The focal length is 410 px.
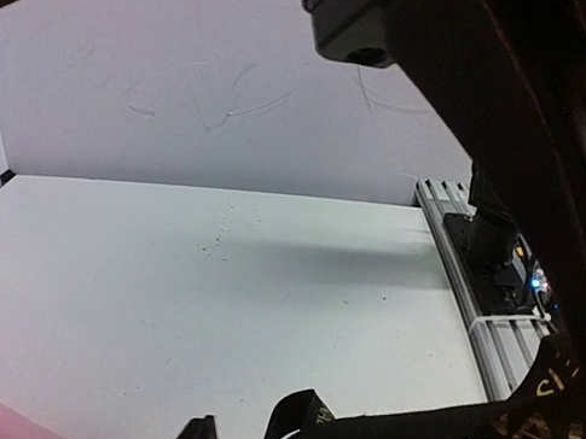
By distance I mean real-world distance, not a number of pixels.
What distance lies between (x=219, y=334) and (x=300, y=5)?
1.413 feet

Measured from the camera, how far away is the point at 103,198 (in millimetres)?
579

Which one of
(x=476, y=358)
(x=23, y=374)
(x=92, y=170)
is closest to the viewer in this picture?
(x=23, y=374)

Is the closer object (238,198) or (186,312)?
(186,312)

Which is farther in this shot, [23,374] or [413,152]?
[413,152]

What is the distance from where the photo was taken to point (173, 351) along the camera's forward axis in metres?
0.355

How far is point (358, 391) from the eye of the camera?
333 mm

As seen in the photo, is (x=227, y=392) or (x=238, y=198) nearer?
(x=227, y=392)

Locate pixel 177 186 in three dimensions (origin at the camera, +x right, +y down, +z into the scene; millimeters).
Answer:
(-180, -52, 621)

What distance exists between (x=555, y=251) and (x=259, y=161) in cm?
60.1

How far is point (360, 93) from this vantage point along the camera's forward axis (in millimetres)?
572

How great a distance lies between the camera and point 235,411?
0.307 m

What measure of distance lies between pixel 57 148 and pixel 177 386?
51.8 cm

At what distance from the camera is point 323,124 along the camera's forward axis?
0.600 metres

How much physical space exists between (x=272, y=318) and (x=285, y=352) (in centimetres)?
4.6

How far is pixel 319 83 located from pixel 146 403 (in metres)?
0.464

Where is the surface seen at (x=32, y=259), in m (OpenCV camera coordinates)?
(-0.327, 0.050, 0.443)

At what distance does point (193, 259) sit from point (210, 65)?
0.931 feet

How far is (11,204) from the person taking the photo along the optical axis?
0.549 metres

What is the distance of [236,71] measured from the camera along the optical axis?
563 millimetres

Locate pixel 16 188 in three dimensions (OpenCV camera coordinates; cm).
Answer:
(-46.9, -5.4, 58.9)

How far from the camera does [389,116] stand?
58.8cm

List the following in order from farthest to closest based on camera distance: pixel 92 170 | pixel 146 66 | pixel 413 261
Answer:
pixel 92 170
pixel 146 66
pixel 413 261
